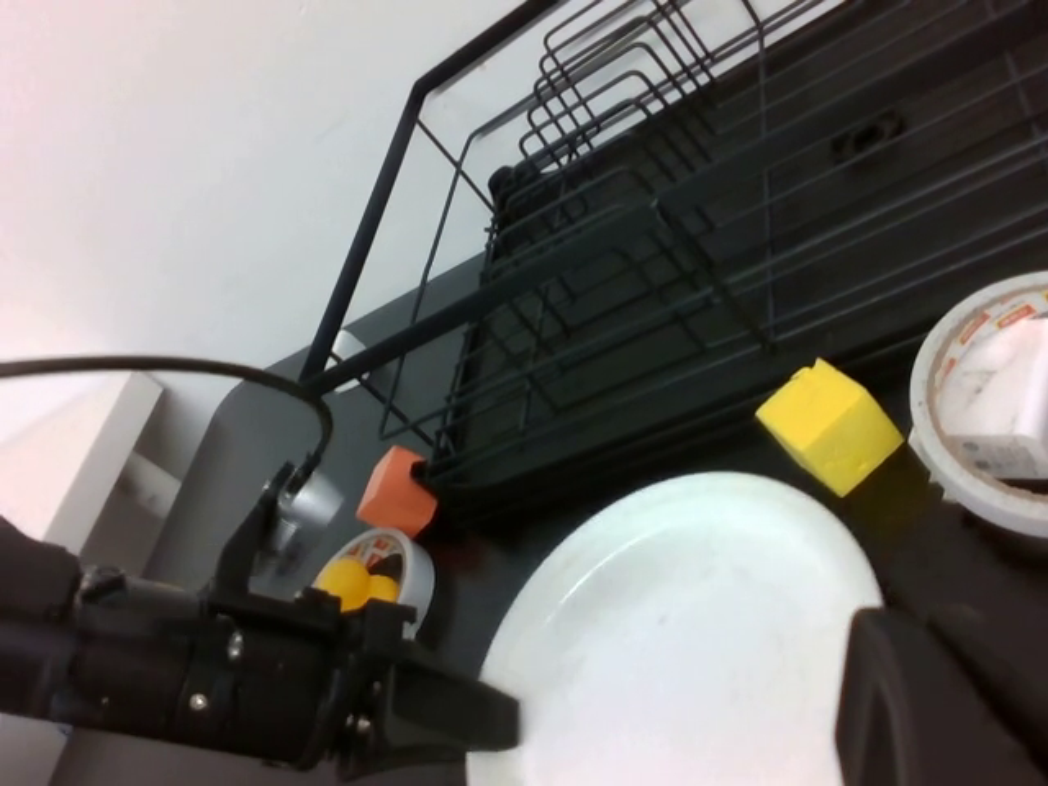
Q: If a box is put right beside the white tape roll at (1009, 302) on its left-hand side in the picture, is it horizontally closer to the yellow cube at (821, 416) than the white tape roll is?
A: yes
Q: With the camera held level facing south, which way from centre lies the white tape roll, east or west?
A: west
Q: With the least rotation, the arm should get the yellow cube at (821, 416) off the edge of the image. Should the camera yaw left or right?
A: left
